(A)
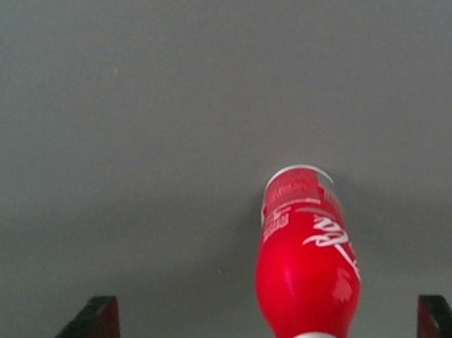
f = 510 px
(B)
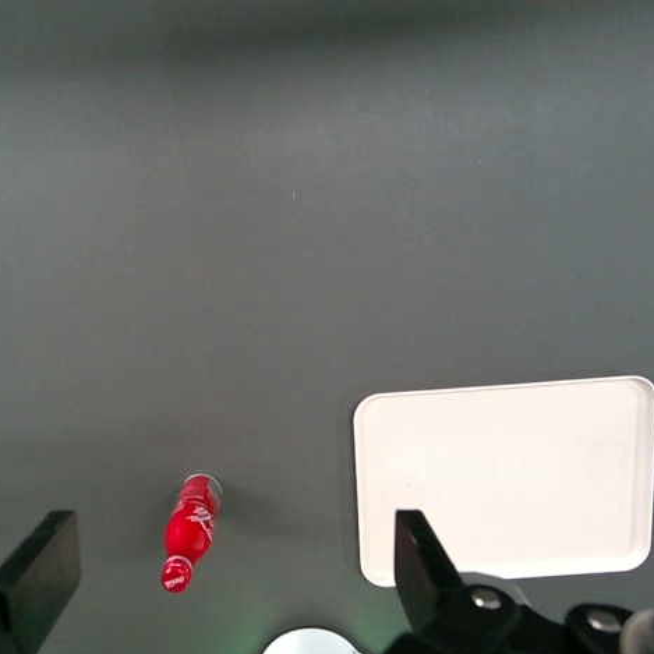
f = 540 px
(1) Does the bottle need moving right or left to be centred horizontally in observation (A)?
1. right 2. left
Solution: 2.
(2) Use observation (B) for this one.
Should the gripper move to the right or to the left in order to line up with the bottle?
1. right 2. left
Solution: 2.
